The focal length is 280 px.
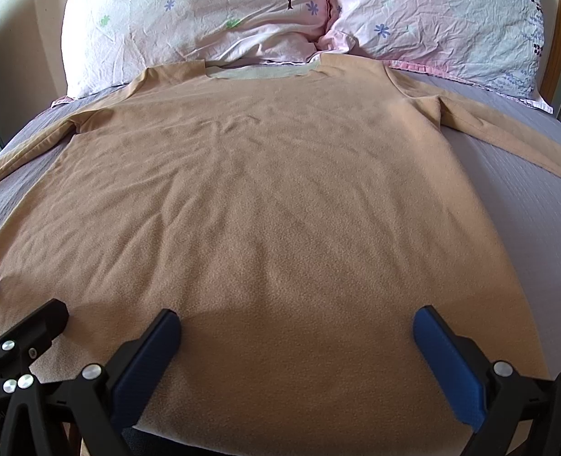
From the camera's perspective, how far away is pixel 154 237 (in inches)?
5.81

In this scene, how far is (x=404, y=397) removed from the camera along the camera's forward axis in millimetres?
82

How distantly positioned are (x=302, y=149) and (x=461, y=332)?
0.158 m

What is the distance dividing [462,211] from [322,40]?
39.0cm

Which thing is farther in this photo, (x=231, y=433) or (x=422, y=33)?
(x=422, y=33)

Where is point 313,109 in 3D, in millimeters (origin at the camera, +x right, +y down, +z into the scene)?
(30, -113, 248)

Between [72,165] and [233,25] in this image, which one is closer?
[72,165]

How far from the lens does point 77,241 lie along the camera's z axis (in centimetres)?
15.0

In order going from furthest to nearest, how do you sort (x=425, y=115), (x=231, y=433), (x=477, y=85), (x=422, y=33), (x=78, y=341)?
1. (x=477, y=85)
2. (x=422, y=33)
3. (x=425, y=115)
4. (x=78, y=341)
5. (x=231, y=433)

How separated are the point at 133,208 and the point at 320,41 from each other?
406 millimetres

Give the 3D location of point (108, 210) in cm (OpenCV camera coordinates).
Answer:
(-12.1, -1.3, 16.9)

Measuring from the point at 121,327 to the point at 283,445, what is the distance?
3.46 inches

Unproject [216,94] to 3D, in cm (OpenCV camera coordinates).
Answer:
(-7.8, -15.8, 29.8)

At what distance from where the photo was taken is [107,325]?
11.0 centimetres

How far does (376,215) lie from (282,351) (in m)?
0.090

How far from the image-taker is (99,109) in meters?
0.281

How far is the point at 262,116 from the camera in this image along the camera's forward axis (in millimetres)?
243

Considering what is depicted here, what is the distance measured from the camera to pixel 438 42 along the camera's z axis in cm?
32.9

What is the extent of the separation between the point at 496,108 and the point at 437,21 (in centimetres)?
17.1

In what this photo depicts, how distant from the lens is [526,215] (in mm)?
146

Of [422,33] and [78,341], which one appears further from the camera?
[422,33]

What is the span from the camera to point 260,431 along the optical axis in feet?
0.258

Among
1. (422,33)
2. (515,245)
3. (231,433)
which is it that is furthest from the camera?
(422,33)
